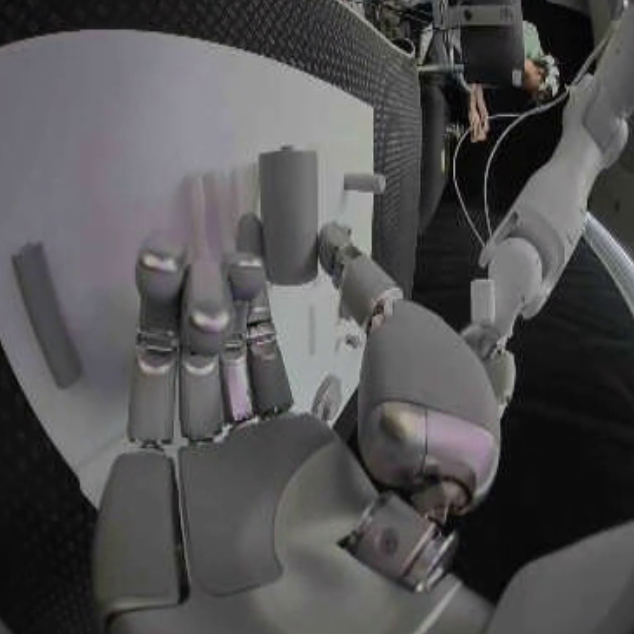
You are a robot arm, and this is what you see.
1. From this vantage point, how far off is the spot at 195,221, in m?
around 0.113 m
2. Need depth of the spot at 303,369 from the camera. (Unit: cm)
around 24.3 cm
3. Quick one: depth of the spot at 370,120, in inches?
around 10.3 in
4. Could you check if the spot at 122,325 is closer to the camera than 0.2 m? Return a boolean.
true
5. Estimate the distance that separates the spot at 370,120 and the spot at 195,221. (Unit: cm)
around 26.3 cm
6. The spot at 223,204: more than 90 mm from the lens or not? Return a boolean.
true
